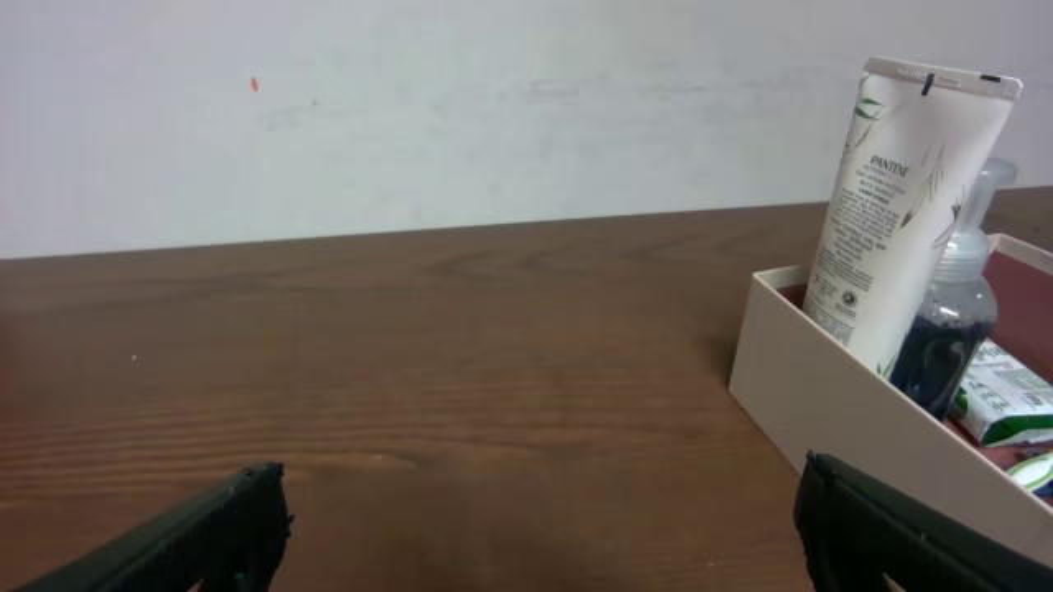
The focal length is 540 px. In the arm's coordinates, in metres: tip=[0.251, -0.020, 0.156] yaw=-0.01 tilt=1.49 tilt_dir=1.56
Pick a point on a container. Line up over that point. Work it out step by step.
Container: pixel (823, 395)
Where the gripper would land: below the image
Gap right in the image ≈ 0.149 m
Gap up in the image ≈ 0.143 m
Image right, in the arm's axes = (cos(yaw), sin(yaw)) = (cos(-0.01), sin(-0.01)) = (1.000, -0.010)
Image up, in the arm's axes = (-sin(yaw), cos(yaw)) = (0.010, 1.000)
Move = gap right × image right + gap up × image up = 0.149 × (1.000, -0.010) + 0.143 × (0.010, 1.000) = (0.150, 0.142) m
Target = tip + move = (0.251, -0.020) + (0.150, 0.142) = (0.401, 0.122) m
Distance to move = √(0.150² + 0.142²) = 0.207 m
Already lined up (within 0.02 m)? 0.207 ≥ 0.02, so no
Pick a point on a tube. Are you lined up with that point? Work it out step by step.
Tube: pixel (890, 214)
Where the gripper would land: below the image
Gap right in the image ≈ 0.162 m
Gap up in the image ≈ 0.160 m
Image right, in the arm's axes = (cos(yaw), sin(yaw)) = (cos(-0.01), sin(-0.01)) = (1.000, -0.010)
Image up, in the arm's axes = (-sin(yaw), cos(yaw)) = (0.010, 1.000)
Move = gap right × image right + gap up × image up = 0.162 × (1.000, -0.010) + 0.160 × (0.010, 1.000) = (0.164, 0.158) m
Target = tip + move = (0.251, -0.020) + (0.164, 0.158) = (0.415, 0.138) m
Distance to move = √(0.164² + 0.158²) = 0.228 m
Lined up (within 0.02 m)? 0.228 ≥ 0.02, so no
